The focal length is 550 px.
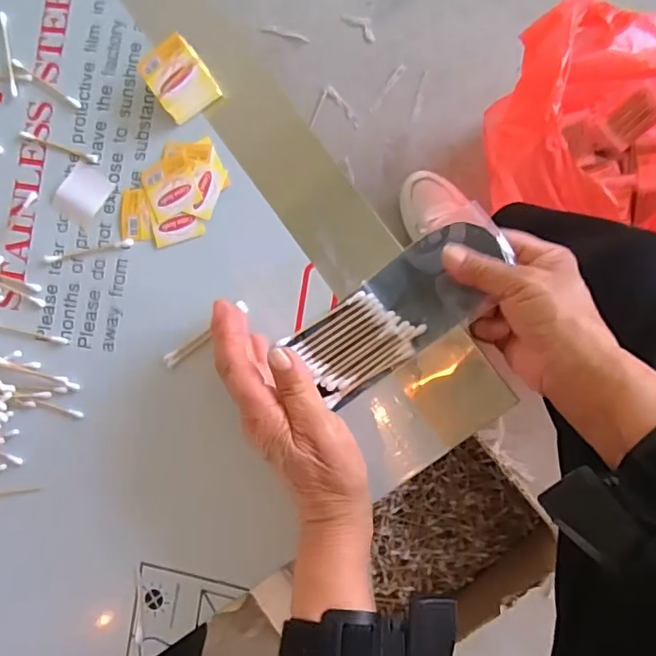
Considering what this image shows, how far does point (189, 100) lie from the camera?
0.40 m

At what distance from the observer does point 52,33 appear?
1.447 feet

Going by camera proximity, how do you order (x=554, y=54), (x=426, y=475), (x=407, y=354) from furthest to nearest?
(x=426, y=475), (x=554, y=54), (x=407, y=354)

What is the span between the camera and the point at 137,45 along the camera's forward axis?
43.3 cm

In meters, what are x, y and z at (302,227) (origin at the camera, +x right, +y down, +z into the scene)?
(-0.018, -0.073, 0.397)

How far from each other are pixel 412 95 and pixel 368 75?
78mm

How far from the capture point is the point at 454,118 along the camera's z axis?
33.31 inches

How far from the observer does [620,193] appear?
74.4 cm

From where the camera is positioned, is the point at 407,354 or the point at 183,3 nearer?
the point at 407,354

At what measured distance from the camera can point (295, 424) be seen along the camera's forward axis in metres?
0.32

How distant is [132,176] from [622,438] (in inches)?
14.83

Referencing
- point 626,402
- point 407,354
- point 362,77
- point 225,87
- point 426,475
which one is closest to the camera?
point 626,402

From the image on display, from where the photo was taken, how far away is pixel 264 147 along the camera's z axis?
0.41m

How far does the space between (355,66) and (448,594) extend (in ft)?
2.60

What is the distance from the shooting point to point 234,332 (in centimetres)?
34.8

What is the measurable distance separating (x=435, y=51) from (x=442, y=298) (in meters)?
0.65

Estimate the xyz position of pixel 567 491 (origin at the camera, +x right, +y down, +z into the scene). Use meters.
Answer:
(0.131, 0.089, 0.302)

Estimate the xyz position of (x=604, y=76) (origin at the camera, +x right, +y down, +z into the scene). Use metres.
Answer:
(0.306, -0.278, 0.611)

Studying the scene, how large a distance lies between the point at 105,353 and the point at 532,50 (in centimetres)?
51.2

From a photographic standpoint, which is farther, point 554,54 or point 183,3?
point 554,54

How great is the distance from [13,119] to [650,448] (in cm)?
50.2

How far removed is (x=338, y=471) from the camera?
1.020ft
